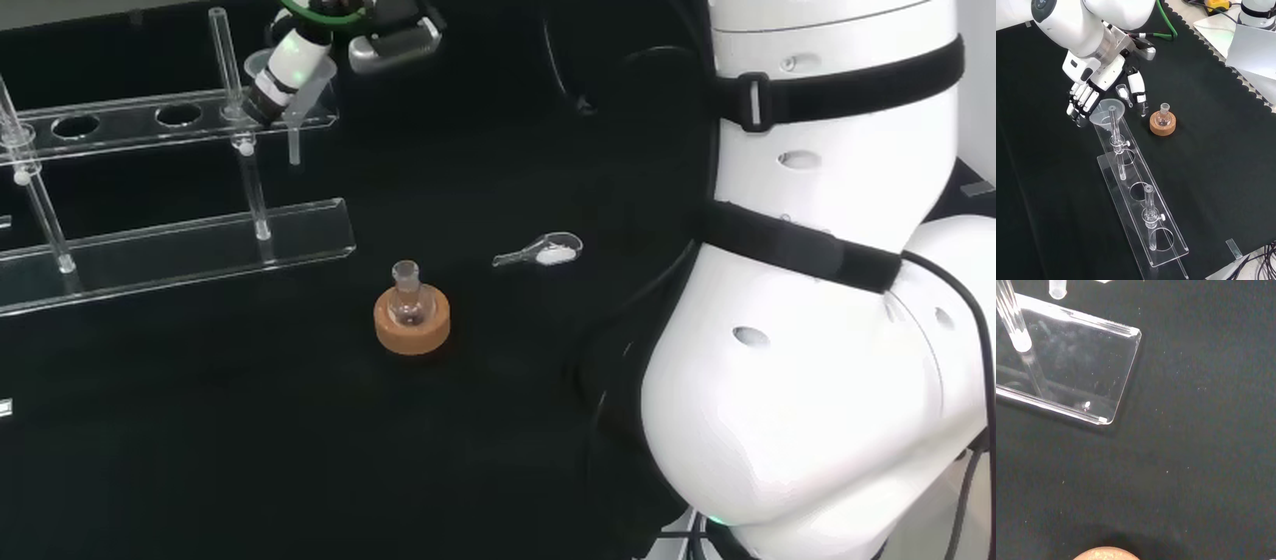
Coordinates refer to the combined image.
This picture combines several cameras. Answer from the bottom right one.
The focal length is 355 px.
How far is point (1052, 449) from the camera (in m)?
0.299
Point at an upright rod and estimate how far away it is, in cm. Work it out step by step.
Location: (1010, 314)
Edge pixels: (1001, 317), (1021, 309)
Size in the image = √((1021 - 1001)² + (317 - 309)²) = 22 px
Real size ≈ 1.6 cm
Distance from the camera = focal length · real size / size in the image = 355 · 1.6 / 22 = 25.8 cm
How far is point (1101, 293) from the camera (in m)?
0.345
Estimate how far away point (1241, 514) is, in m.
0.283
